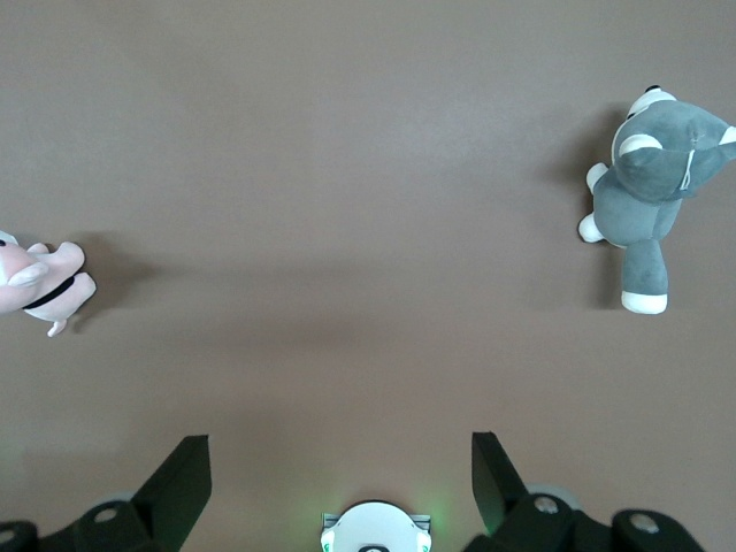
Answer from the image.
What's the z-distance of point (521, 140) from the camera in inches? 24.7 inches
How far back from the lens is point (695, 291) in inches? 25.9 inches
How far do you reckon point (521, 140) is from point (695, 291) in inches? 13.7 inches
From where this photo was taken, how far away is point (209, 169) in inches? 25.6 inches
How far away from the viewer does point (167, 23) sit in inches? 24.2 inches
